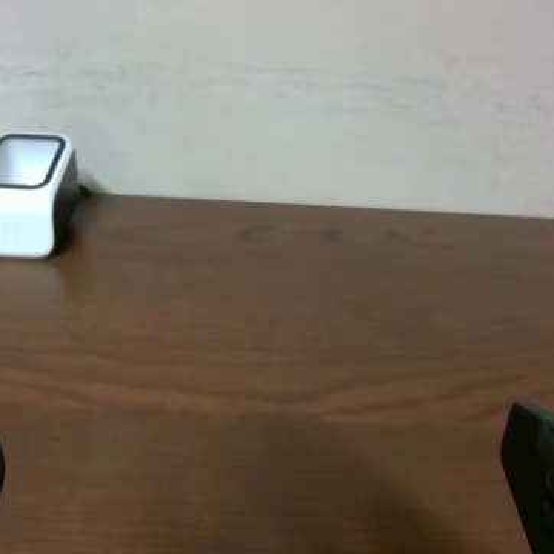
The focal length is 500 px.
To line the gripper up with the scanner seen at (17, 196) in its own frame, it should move 0.202 metres to the left and 0.050 metres down.
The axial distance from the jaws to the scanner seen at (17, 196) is 0.362 metres.
